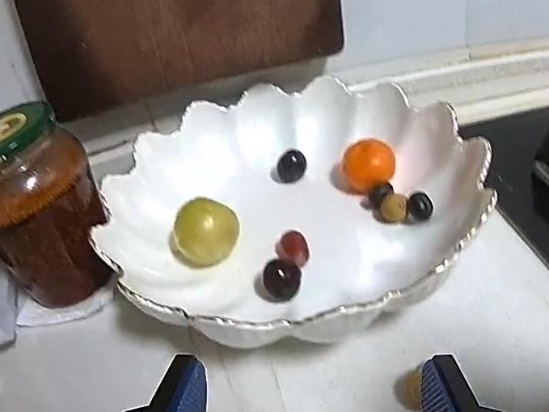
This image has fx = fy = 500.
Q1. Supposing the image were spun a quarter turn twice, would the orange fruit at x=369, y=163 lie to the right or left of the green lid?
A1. left

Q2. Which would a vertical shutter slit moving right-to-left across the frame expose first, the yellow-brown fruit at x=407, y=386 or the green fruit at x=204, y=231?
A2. the yellow-brown fruit

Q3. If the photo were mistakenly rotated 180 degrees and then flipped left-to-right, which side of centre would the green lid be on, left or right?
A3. left

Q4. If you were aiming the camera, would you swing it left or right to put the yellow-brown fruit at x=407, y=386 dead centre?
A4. right

